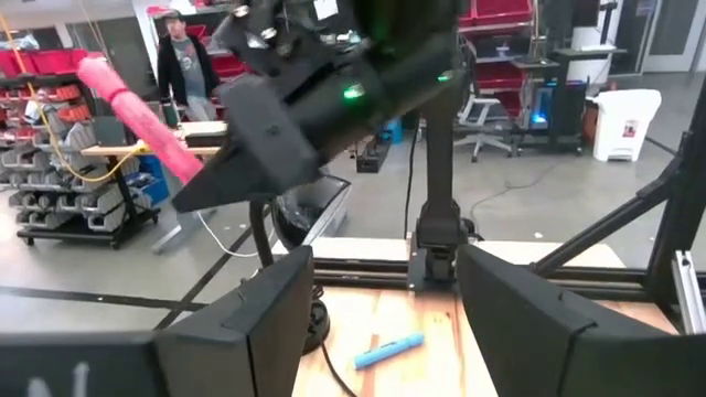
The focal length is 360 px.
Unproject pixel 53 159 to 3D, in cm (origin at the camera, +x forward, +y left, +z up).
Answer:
(239.7, 205.4, 28.8)

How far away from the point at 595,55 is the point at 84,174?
429.9cm

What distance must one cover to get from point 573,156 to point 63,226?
4.651 meters

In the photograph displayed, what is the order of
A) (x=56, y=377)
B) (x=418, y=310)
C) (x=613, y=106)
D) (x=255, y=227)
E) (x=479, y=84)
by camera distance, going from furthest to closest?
(x=479, y=84) → (x=613, y=106) → (x=418, y=310) → (x=255, y=227) → (x=56, y=377)

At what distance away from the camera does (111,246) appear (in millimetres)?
2706

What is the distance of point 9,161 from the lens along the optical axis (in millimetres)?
2482

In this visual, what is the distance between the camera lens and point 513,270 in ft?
0.282

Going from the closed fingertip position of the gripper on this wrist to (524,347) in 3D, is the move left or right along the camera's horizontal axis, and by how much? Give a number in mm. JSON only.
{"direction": "right", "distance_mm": 24}

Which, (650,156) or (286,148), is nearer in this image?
(286,148)

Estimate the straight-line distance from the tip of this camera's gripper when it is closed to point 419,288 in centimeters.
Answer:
59.1

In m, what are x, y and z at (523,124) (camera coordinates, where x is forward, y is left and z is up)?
(3.902, -1.838, 0.854)

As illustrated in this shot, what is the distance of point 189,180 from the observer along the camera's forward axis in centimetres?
23.8

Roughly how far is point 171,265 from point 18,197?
1.379 m

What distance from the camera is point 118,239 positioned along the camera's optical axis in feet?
8.938

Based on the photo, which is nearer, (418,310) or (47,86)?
(418,310)

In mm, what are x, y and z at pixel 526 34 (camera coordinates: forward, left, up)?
(3765, -1815, 1778)

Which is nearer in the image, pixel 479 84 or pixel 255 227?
pixel 255 227

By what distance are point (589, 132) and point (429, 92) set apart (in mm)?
4069

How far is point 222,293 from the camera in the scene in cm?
209.9

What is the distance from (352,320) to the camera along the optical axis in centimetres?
63.5

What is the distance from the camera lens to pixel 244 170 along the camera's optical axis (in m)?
0.225

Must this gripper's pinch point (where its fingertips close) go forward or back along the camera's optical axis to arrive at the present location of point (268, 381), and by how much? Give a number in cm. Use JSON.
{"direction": "back", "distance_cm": 4.2}

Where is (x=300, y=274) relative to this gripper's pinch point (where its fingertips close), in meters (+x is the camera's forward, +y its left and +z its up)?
(-0.023, 0.023, 0.002)

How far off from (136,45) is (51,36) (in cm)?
189.0

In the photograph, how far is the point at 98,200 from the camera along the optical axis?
253.4 centimetres

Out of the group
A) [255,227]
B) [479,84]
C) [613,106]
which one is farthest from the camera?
[479,84]

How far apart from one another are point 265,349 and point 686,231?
71.8 centimetres
